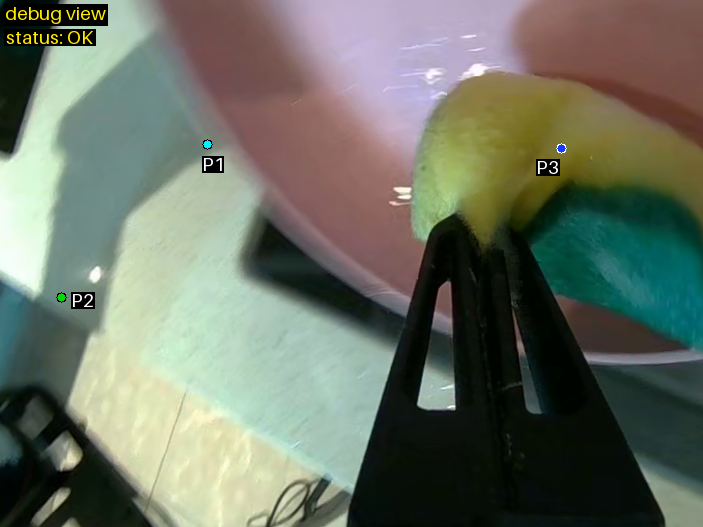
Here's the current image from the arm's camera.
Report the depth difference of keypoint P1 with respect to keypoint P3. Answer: Around 35.3 cm deeper.
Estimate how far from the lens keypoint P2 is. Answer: Keypoint P2 sits about 53.9 cm away.
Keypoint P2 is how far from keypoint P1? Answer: About 19.8 cm, straight-line.
